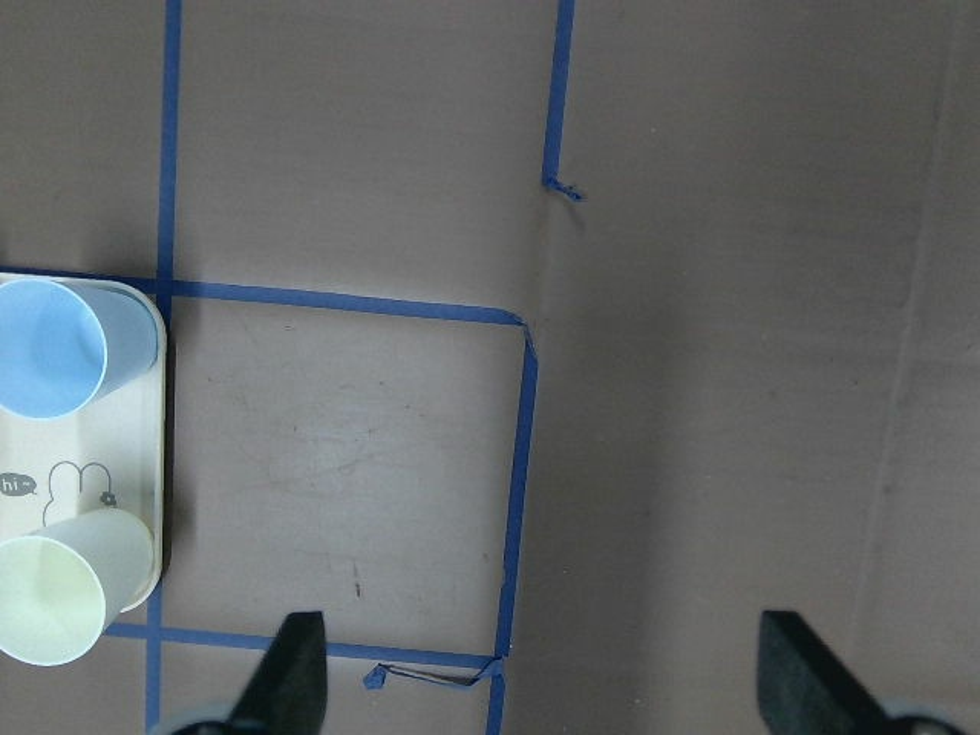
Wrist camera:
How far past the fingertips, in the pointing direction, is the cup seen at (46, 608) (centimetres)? 26.5 cm
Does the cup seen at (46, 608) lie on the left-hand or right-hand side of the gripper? left
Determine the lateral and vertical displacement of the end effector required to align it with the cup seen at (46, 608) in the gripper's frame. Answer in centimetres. 29.2 cm to the left, 12.1 cm down
